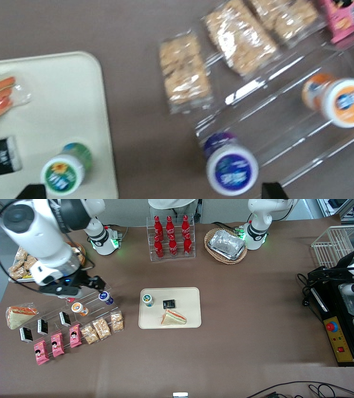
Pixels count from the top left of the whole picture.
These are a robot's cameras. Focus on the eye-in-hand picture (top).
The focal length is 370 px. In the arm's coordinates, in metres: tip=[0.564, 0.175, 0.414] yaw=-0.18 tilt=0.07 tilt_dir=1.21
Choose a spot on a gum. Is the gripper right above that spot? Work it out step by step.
Gum: pixel (64, 172)
Spot straight below the gripper: (172, 82)
Error right in the image: about -0.145 m
Error up in the image: about -0.113 m
Image right, in the arm's axes = (cos(yaw), sin(yaw)) = (cos(-0.18), sin(-0.18)) = (0.984, -0.179)
Image up, in the arm's axes = (-sin(yaw), cos(yaw)) = (0.179, 0.984)
Move = error right * image right + error up * image up = -0.145 * (0.984, -0.179) + (-0.113) * (0.179, 0.984) = (-0.163, -0.085) m
New position = tip + move = (0.564, 0.175) + (-0.163, -0.085) = (0.401, 0.090) m
Length of the move = sqrt((-0.163)^2 + (-0.085)^2) = 0.184 m
Lined up (within 0.02 m)? 0.184 >= 0.02, so no
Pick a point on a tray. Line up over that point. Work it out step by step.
Tray: pixel (97, 118)
Spot straight below the gripper: (172, 82)
Error right in the image: about -0.120 m
Error up in the image: about -0.059 m
Image right, in the arm's axes = (cos(yaw), sin(yaw)) = (cos(-0.18), sin(-0.18)) = (0.984, -0.179)
Image up, in the arm's axes = (-sin(yaw), cos(yaw)) = (0.179, 0.984)
Move = error right * image right + error up * image up = -0.120 * (0.984, -0.179) + (-0.059) * (0.179, 0.984) = (-0.129, -0.037) m
New position = tip + move = (0.564, 0.175) + (-0.129, -0.037) = (0.435, 0.138) m
Length of the move = sqrt((-0.129)^2 + (-0.037)^2) = 0.134 m
Lined up before moving (within 0.02 m)? 0.134 >= 0.02, so no
